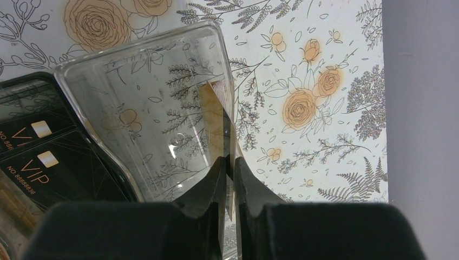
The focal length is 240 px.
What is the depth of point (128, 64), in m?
0.17
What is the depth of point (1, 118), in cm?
14.9
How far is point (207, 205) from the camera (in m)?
0.07
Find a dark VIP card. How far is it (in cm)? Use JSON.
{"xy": [29, 128], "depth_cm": 15.5}
